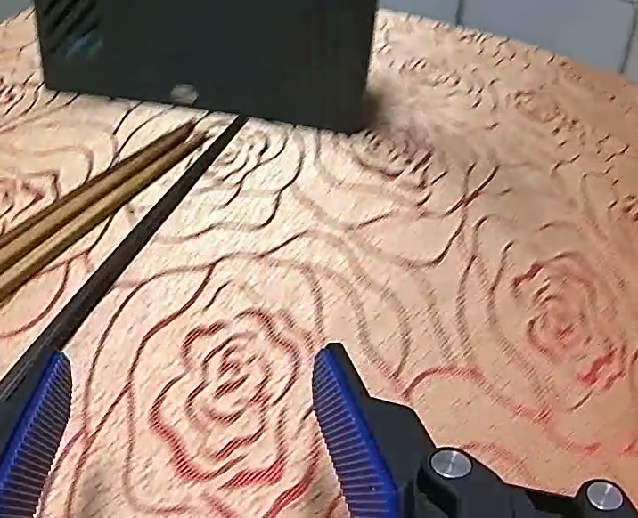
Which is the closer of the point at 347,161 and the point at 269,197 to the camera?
the point at 269,197

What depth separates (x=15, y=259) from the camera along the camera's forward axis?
0.633 ft

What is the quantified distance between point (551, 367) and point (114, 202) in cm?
19.4

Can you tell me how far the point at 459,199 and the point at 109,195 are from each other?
0.171m

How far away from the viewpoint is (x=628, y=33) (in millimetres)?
947

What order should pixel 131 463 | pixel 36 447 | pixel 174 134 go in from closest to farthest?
pixel 36 447
pixel 131 463
pixel 174 134

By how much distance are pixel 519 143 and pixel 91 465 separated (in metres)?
0.307

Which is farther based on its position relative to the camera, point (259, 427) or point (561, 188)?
point (561, 188)

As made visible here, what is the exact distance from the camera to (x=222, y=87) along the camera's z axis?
0.301 meters

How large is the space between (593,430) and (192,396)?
0.142 meters

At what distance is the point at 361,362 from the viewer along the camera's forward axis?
18.6 centimetres

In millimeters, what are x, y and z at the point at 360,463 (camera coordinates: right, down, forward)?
(8, 35, 91)

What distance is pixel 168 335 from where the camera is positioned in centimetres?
18.1

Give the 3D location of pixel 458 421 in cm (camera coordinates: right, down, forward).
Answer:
(4.8, 5.3, 17.2)

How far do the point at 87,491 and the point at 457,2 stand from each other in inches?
43.85

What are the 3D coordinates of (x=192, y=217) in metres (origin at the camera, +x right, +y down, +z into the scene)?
(-0.054, -0.018, 0.232)

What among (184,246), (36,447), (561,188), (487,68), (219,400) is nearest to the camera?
(36,447)

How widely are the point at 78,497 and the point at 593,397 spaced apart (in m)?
0.179

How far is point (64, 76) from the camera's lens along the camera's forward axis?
308mm

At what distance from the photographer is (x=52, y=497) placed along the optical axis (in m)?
0.128

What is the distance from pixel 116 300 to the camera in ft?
0.620

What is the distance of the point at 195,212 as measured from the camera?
0.236 meters

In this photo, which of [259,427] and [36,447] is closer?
[36,447]
